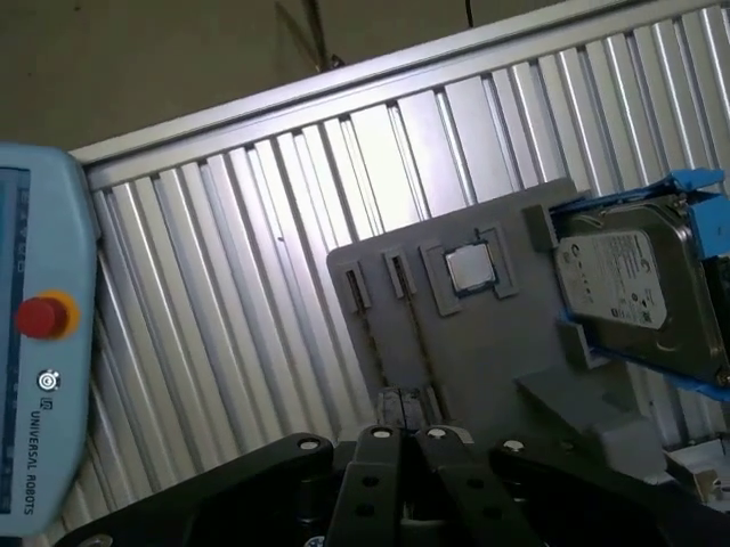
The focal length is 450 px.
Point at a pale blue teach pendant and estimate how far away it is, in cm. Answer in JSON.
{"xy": [35, 376], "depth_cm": 33.3}
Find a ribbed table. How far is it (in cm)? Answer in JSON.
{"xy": [227, 285], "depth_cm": 36.4}
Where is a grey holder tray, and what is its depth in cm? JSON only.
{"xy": [479, 353], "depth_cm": 36.1}
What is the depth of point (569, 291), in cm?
34.1
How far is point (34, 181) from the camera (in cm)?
32.4
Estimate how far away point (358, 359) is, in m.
0.361
